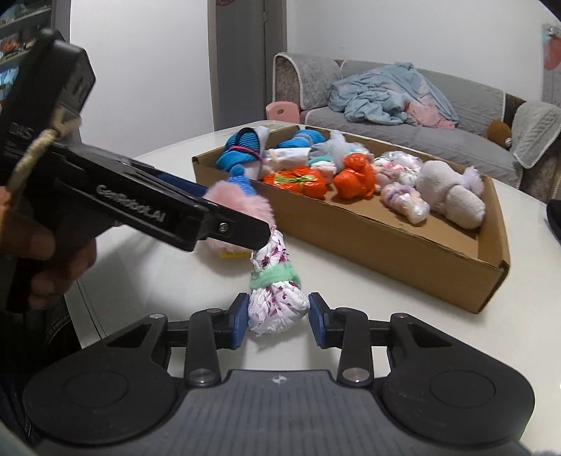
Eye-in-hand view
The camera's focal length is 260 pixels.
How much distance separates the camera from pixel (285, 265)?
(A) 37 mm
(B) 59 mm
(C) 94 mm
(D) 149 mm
D
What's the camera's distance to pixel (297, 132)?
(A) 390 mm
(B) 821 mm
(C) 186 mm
A
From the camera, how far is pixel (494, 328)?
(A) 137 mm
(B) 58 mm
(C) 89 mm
A
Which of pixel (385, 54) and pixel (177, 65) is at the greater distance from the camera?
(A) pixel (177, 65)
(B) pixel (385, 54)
B
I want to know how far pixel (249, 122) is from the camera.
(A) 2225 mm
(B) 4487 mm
A
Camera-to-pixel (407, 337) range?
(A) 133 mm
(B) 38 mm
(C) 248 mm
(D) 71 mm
D
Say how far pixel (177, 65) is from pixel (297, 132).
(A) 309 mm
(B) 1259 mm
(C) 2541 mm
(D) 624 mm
B
